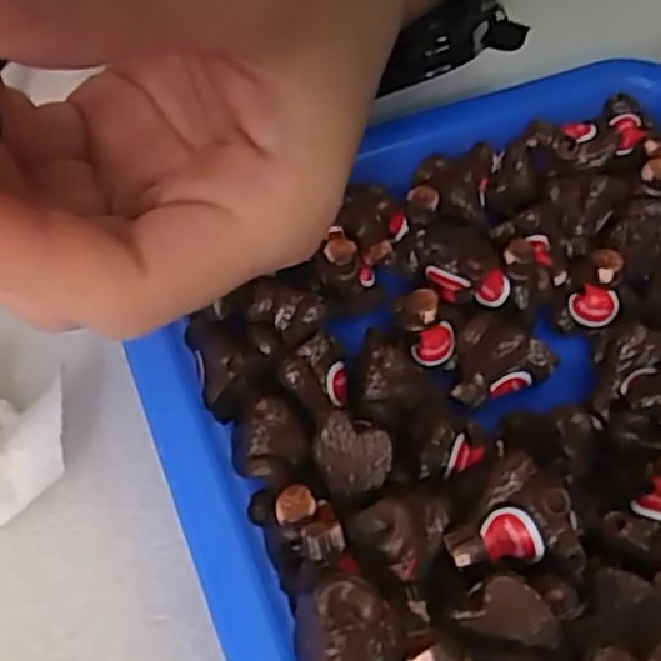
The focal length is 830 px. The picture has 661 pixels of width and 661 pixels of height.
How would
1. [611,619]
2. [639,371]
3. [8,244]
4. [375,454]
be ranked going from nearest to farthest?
[8,244], [611,619], [375,454], [639,371]

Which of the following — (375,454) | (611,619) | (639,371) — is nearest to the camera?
(611,619)

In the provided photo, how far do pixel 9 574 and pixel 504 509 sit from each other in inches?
4.25

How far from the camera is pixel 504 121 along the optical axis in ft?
0.819

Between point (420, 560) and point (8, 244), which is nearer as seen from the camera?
point (8, 244)

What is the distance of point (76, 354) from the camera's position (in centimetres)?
21.1

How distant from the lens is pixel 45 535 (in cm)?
18.8

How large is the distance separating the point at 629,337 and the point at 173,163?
0.112 metres

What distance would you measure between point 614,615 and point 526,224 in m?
0.100

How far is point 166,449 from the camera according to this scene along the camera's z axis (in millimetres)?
173

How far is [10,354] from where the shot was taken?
21.2 cm

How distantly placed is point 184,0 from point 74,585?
0.126 m

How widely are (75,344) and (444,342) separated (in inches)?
3.67

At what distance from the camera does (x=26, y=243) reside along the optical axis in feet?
0.391

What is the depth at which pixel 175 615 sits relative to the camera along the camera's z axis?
0.593ft

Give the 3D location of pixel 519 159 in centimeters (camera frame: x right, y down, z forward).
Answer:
(5.1, -4.6, 22.3)

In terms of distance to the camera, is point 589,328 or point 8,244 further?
point 589,328

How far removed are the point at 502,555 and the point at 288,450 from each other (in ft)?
0.166

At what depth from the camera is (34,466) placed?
185 mm

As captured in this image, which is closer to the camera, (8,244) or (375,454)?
(8,244)

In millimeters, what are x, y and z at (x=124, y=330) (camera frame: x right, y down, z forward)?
(-34, 0, 136)

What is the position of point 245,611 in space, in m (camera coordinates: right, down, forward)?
(-0.016, 0.052, 0.157)

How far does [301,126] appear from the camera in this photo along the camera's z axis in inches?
5.84
